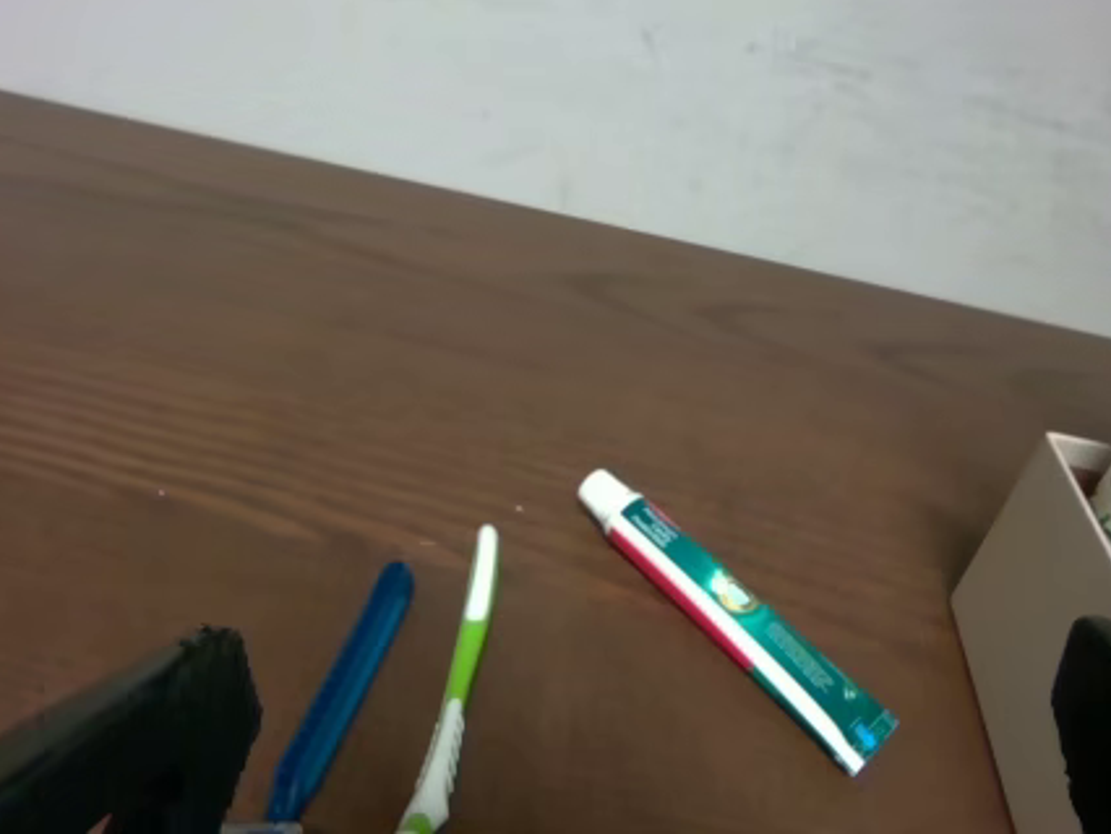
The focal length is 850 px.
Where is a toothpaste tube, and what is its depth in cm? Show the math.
Pixel: (833, 707)
Opposite edges: (592, 473), (874, 747)
Size in the image = sqrt((874 - 592)**2 + (747 - 473)**2) = 393 px
Real size ~ 14.4 cm
Distance = focal length * real size / size in the image = 850 * 14.4 / 393 = 31.1 cm
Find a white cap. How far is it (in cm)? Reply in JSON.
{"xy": [603, 493], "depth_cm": 34.2}
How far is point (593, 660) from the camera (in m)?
0.295
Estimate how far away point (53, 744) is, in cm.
6.5
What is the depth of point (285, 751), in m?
0.239
